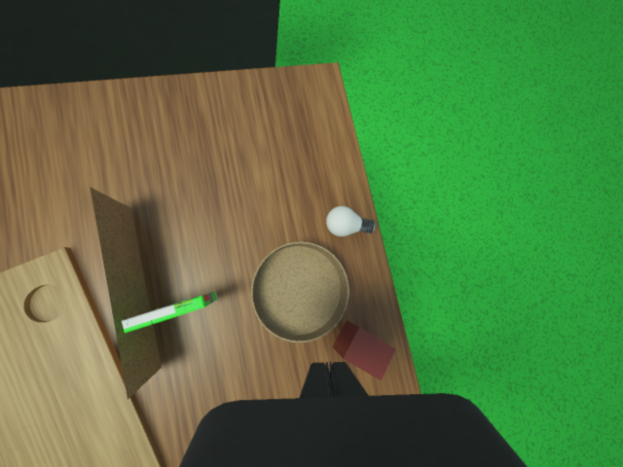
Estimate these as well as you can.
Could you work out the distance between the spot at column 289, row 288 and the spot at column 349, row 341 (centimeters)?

about 7 cm

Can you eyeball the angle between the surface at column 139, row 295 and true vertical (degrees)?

about 0 deg

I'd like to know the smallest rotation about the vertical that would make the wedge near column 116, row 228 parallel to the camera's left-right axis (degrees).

about 76 deg

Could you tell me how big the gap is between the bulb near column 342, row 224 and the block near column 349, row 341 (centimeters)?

about 8 cm

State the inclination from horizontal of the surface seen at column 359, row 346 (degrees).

about 0 deg

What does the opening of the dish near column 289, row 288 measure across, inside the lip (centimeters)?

about 8 cm

